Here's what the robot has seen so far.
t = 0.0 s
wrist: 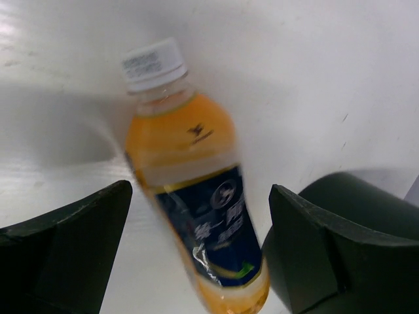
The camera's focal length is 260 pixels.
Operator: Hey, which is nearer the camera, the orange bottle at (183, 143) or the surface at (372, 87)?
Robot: the orange bottle at (183, 143)
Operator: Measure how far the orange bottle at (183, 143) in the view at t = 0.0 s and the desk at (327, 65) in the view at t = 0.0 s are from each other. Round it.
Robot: 0.16 m
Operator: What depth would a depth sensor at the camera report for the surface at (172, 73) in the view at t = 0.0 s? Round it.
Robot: 0.16 m
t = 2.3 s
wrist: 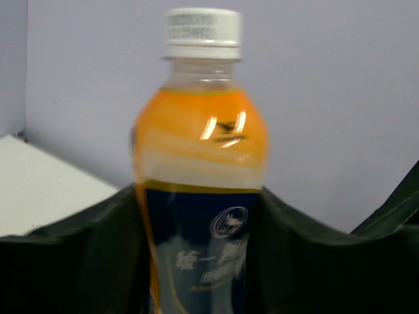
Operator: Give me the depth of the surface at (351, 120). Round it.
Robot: 0.42 m
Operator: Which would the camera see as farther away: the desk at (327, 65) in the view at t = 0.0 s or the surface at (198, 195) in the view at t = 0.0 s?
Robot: the desk at (327, 65) in the view at t = 0.0 s
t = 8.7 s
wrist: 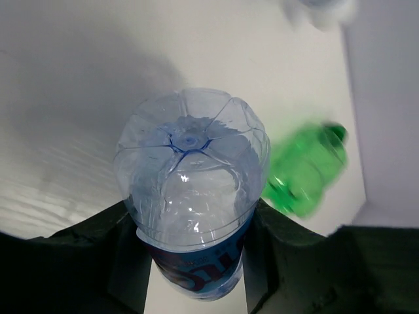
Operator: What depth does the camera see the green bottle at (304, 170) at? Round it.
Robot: 0.24 m
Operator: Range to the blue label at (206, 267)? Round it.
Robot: 0.10 m
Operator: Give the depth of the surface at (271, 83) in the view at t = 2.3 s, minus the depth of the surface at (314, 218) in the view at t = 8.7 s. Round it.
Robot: -0.11 m
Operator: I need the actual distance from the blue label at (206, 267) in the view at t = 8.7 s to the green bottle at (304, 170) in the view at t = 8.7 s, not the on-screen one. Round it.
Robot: 0.17 m
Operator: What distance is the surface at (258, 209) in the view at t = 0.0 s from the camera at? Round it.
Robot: 0.26 m
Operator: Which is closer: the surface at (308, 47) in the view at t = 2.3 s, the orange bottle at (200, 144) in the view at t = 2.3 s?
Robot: the orange bottle at (200, 144) in the view at t = 2.3 s
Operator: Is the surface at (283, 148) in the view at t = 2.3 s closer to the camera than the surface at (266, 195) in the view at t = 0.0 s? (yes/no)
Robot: no
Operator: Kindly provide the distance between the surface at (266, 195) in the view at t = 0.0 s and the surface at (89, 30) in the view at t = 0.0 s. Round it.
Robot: 0.20 m
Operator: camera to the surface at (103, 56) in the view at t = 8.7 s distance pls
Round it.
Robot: 0.14 m
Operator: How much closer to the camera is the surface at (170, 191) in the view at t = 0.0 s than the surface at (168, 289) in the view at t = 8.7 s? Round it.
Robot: 0.15 m
